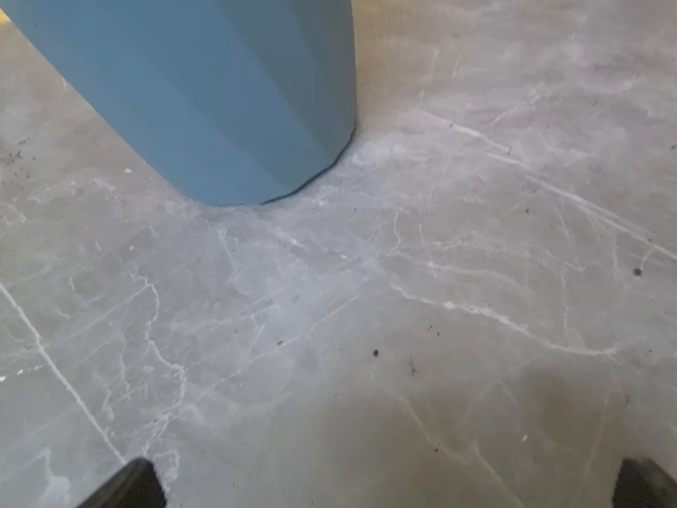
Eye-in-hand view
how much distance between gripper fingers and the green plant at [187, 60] Around 13.9 cm to the green plant at [187, 60].
